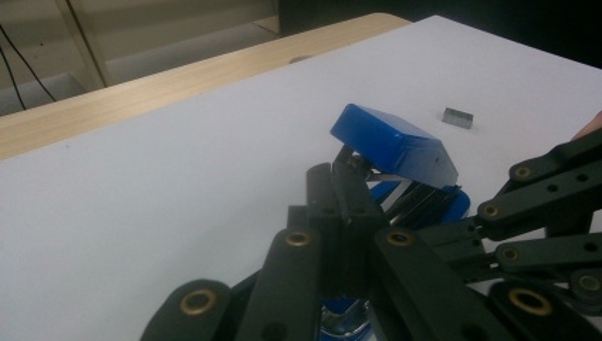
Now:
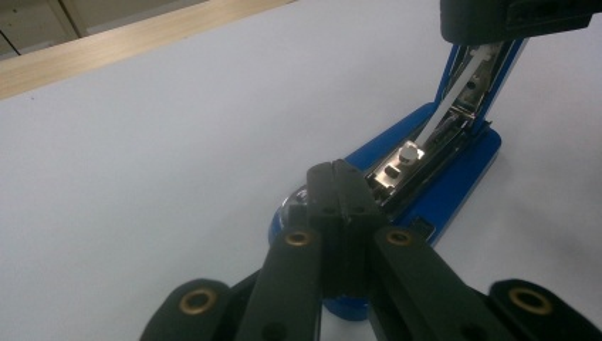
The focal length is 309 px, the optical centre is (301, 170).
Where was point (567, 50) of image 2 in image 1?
[537, 116]
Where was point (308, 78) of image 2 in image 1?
[307, 136]
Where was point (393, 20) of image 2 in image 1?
[385, 82]
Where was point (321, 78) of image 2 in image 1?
[318, 136]
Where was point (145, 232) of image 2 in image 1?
[160, 272]
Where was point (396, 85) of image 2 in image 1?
hidden
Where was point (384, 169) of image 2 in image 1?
hidden
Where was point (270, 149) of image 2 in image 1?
[270, 201]
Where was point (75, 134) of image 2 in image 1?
[103, 180]
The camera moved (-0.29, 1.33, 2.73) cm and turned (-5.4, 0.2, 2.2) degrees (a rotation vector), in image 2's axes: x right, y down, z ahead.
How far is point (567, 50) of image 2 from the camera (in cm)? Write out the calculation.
In image 1: (537, 116)
Lens distortion: small
With the camera's turn undone = (537, 116) rotated by (5.4, -0.2, -2.2) degrees = (538, 76)
Shift in x = 538 - 567 = -29 px
Pixels from centre = 538 - 301 = 237 px
Depth = (focal length · move right - pixels from centre · move ahead) / shift = (309 · (-0.29) - 237 · 2.73) / (-29) = (-89.61 - 647.01) / (-29) = -736.62 / (-29) = 25.4 cm
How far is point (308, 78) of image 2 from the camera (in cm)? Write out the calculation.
In image 1: (307, 136)
Lens distortion: small
With the camera's turn undone = (307, 136) rotated by (5.4, -0.2, -2.2) degrees = (304, 106)
Shift in y = 106 - 78 = 28 px
Pixels from centre = 106 - 170 = -64 px
Depth = (focal length · move down - pixels from centre · move ahead) / shift = (309 · 1.33 - (-64) · 2.73) / 28 = (410.97 - (-174.72)) / 28 = 585.69 / 28 = 20.9 cm
